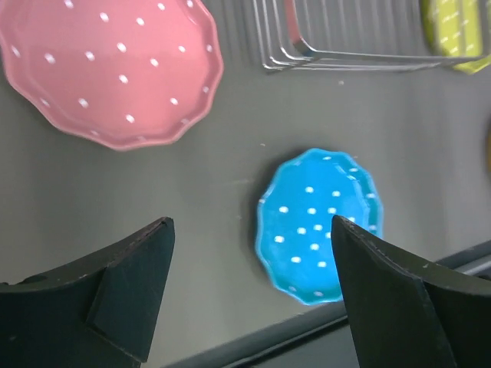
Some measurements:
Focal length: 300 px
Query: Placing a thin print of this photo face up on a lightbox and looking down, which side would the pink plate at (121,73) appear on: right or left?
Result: left
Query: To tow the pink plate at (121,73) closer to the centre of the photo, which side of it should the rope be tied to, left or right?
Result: right
